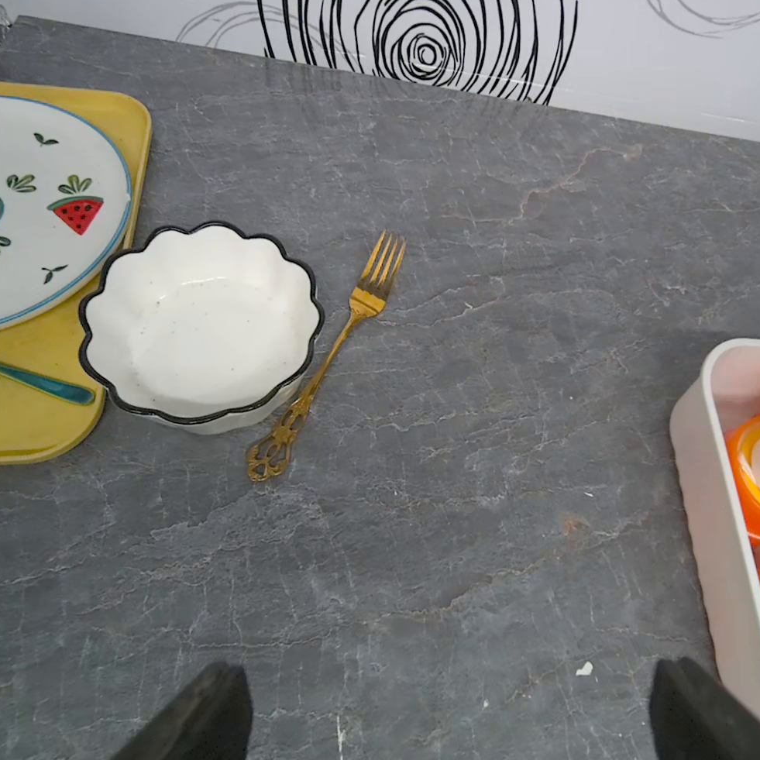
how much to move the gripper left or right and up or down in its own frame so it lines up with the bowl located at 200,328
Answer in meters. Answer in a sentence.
The gripper should go 0.171 metres to the left and 0.041 metres down.
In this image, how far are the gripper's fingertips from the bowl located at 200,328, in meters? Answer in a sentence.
From the end effector fingertips to the bowl located at 200,328 it is 0.326 metres.
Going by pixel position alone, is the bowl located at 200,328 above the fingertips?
Yes.
